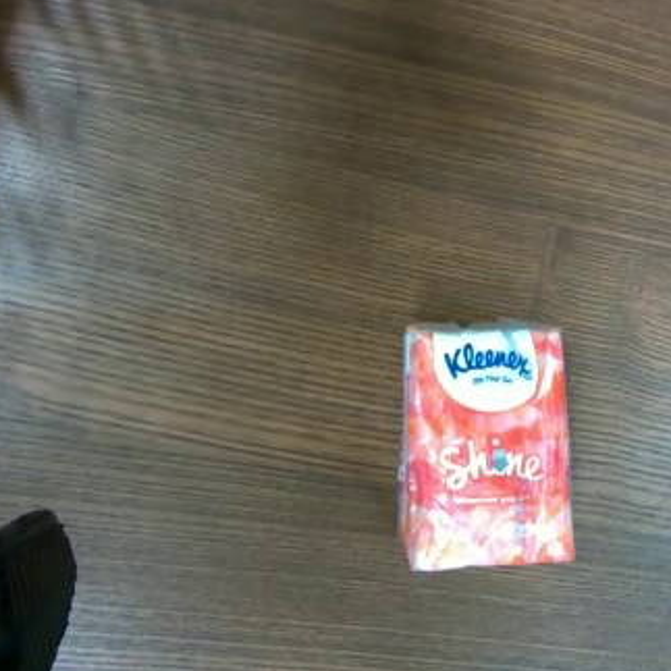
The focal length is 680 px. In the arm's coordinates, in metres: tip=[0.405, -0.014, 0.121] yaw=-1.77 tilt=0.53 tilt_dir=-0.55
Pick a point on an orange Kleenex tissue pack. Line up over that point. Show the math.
Orange Kleenex tissue pack: pixel (485, 449)
Where the gripper would land: (327, 422)
Gap right in the picture ≈ 0.046 m
Gap up in the picture ≈ -0.005 m
Picture right, in the arm's axes = (cos(yaw), sin(yaw)) = (cos(-1.77), sin(-1.77)) = (-0.198, -0.980)
Picture up, in the arm's axes = (-sin(yaw), cos(yaw)) = (0.980, -0.198)
Move = gap right × picture right + gap up × picture up = 0.046 × (-0.198, -0.980) + (-0.005) × (0.980, -0.198) = (-0.014, -0.044) m
Goal = tip + move = (0.405, -0.014) + (-0.014, -0.044) = (0.391, -0.058) m
Length of the move = √((-0.014)² + (-0.044)²) = 0.046 m
Lined up before moving (within 0.02 m)? 0.046 ≥ 0.02, so no
